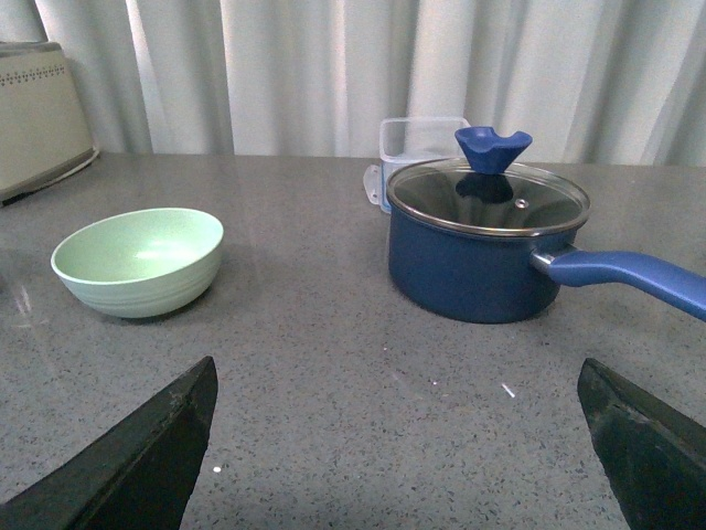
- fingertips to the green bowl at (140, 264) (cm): 39.2
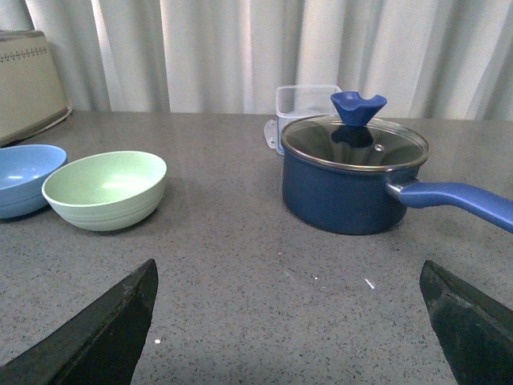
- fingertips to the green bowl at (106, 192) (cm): 39.3
